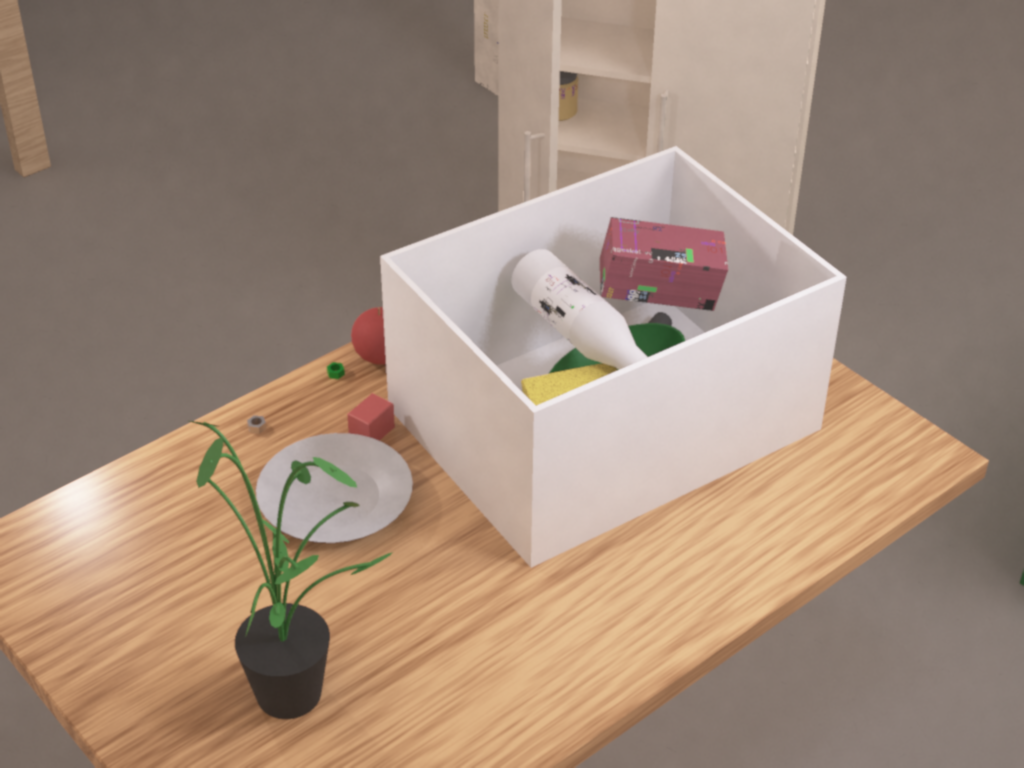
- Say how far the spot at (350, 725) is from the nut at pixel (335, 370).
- 0.5 m
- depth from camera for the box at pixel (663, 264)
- 1.9 m
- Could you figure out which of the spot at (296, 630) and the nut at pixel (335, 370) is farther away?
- the nut at pixel (335, 370)
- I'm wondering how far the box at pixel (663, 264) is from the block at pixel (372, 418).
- 0.4 m
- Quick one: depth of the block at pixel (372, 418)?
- 1.9 m
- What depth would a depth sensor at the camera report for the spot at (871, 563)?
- 2.9 m
